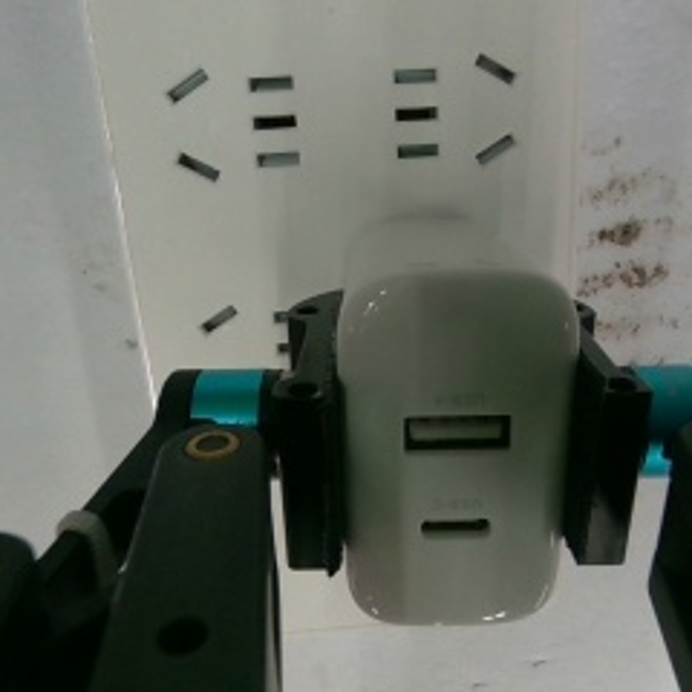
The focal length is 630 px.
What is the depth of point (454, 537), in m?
0.089
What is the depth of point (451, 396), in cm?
8.3
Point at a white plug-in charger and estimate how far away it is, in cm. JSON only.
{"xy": [457, 330], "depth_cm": 8.0}
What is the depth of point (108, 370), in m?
0.150
